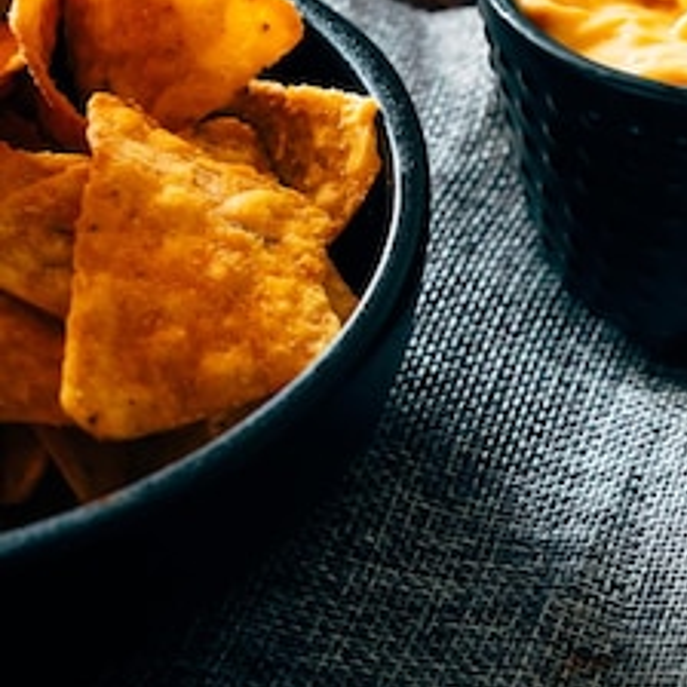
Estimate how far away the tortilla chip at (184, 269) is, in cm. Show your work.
Edges: (117, 99), (117, 442)
Real size ≈ 5.0 cm
Size in pixels = 442 - 99 = 343 px
Focal length ≈ 3540 px
Depth = focal length * real size / size in pixels = 3540 * 5.0 / 343 = 51.6 cm
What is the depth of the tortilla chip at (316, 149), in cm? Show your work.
Edges: (249, 83), (365, 203)
Real size ≈ 2.6 cm
Size in pixels = sqrt((365 - 249)^2 + (203 - 83)^2) = 167 px
Depth = focal length * real size / size in pixels = 3540 * 2.6 / 167 = 55.1 cm
